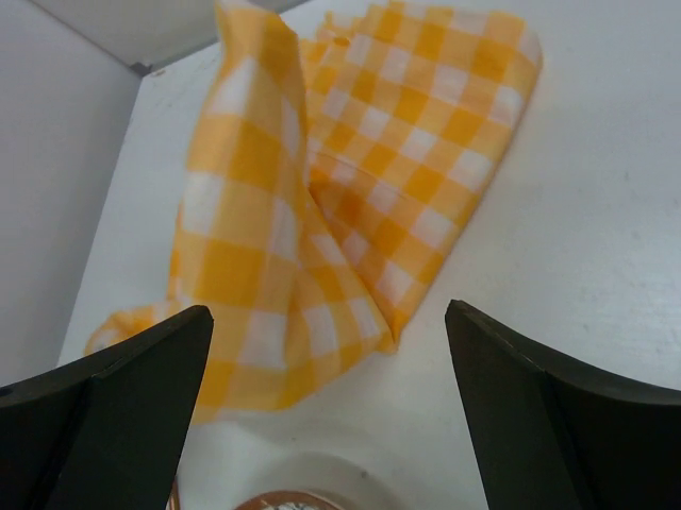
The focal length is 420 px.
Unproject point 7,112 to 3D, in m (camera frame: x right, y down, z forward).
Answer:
(-0.500, -0.219, 0.622)

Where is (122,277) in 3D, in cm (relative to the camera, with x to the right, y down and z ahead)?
(-29.7, 2.7, 56.6)

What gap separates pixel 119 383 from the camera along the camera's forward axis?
0.089 meters

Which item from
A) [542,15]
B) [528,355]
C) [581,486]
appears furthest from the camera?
[542,15]

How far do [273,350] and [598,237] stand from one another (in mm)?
206

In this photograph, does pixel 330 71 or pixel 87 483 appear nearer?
pixel 87 483

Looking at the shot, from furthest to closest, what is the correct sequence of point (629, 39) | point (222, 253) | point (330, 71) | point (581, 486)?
point (330, 71) > point (629, 39) > point (222, 253) > point (581, 486)

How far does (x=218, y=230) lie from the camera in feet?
0.624

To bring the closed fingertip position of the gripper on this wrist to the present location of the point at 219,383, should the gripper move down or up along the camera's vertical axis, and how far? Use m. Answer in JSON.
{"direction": "down", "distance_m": 0.038}

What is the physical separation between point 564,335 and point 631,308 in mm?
39

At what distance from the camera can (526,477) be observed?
85 millimetres

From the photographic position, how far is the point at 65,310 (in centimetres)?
68.0

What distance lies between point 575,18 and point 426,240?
19.7 cm

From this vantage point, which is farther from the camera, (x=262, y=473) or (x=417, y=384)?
(x=262, y=473)

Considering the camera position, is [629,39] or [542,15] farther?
[542,15]

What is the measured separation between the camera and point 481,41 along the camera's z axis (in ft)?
0.990

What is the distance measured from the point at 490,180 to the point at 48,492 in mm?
295

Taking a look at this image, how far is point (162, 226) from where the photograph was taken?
0.547 m

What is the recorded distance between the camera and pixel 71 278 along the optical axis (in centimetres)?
69.4

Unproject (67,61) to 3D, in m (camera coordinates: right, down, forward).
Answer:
(-0.455, -0.326, 0.687)

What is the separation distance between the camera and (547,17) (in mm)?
317

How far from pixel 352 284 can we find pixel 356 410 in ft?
0.330

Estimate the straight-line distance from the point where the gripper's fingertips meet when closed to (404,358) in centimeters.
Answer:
17.2

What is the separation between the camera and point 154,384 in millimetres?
105

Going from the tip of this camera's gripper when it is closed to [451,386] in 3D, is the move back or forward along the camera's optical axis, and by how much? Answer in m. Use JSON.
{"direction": "forward", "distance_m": 0.133}

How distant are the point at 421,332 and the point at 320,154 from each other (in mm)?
180

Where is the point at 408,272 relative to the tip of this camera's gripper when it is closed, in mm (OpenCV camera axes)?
(53, -9, 162)
